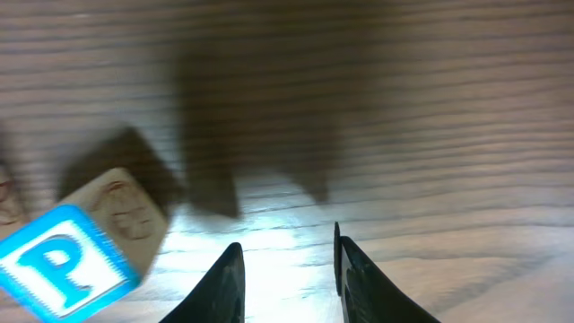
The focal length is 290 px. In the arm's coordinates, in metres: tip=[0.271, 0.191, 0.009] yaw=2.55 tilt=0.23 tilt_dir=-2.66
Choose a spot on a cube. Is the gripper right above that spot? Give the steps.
Cube: pixel (68, 274)
Where the gripper would land: (278, 236)
Offset right in the image ≈ -0.058 m
Offset up in the image ≈ 0.008 m, after correcting for the viewing angle (in raw pixels, the point is below the landing spot)
Image right, in the arm's axes = (cos(yaw), sin(yaw)) = (cos(2.55), sin(2.55)) = (-0.830, 0.558)
Image up, in the arm's axes = (-sin(yaw), cos(yaw)) = (-0.558, -0.830)
Move = offset right * image right + offset up * image up = -0.058 * (-0.830, 0.558) + 0.008 * (-0.558, -0.830) = (0.044, -0.039) m
Goal = tip + move = (0.271, 0.191) + (0.044, -0.039) = (0.315, 0.152) m
Distance to move = sqrt(0.044^2 + (-0.039)^2) = 0.059 m
Lined up (within 0.02 m)? 0.059 >= 0.02, so no
